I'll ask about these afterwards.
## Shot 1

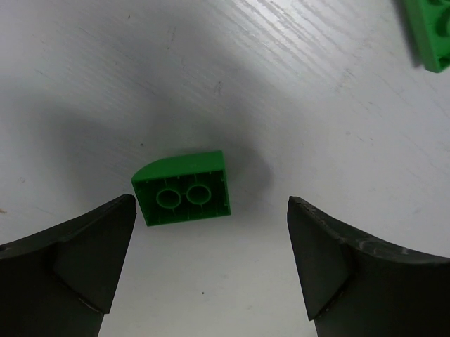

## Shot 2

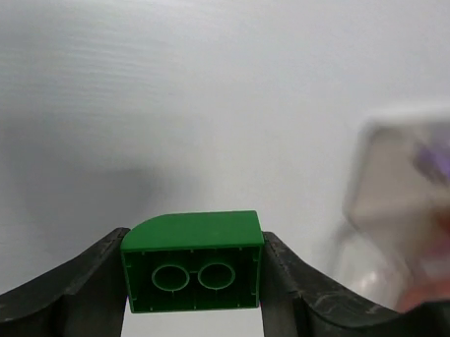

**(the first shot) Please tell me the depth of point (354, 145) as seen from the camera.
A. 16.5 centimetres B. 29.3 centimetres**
A. 16.5 centimetres

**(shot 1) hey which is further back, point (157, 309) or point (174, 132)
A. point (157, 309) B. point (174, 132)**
A. point (157, 309)

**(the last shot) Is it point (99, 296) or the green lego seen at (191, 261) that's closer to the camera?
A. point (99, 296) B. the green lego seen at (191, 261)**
A. point (99, 296)

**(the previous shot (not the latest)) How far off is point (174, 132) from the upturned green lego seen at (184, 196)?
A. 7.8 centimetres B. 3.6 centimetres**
B. 3.6 centimetres

